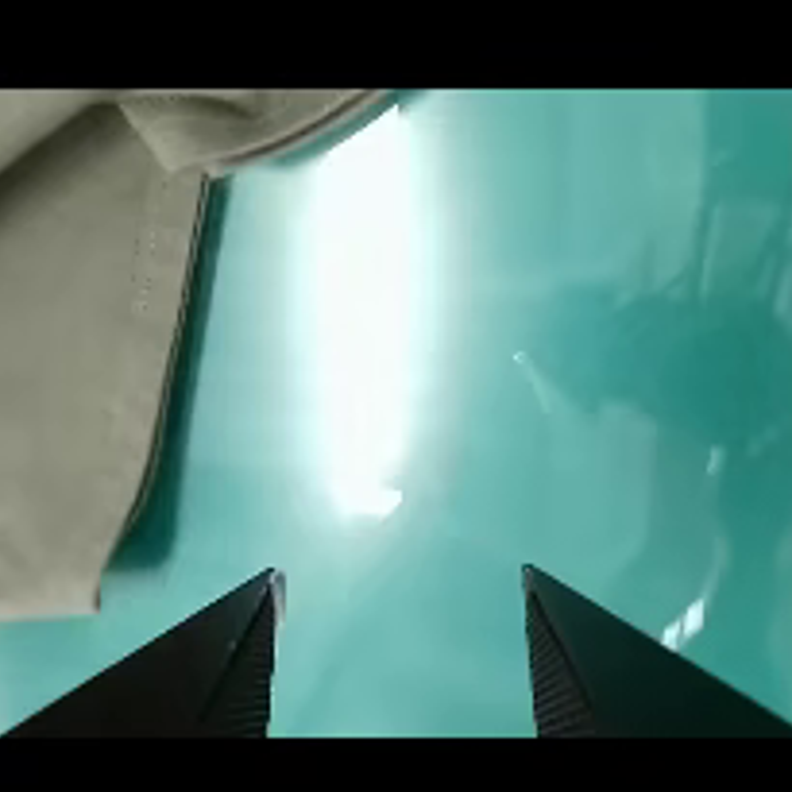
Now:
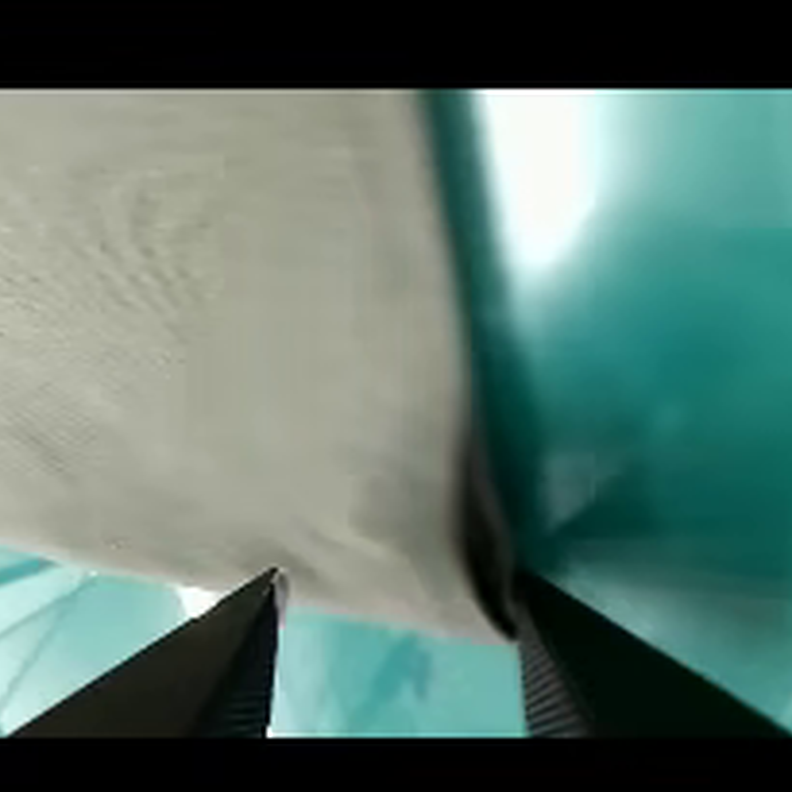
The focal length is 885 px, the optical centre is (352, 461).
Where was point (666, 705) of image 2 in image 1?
on the gripper
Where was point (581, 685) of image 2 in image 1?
on the gripper
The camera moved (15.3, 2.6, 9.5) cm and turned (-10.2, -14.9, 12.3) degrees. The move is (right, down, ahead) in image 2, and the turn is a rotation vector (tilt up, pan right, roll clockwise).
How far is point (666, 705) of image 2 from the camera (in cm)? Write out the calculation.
Same point in image 1: it moves with the camera, so can't triangulate
Estimated depth ~ 10.9 cm
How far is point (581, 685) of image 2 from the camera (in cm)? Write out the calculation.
Same point in image 1: it moves with the camera, so can't triangulate
Estimated depth ~ 12.3 cm
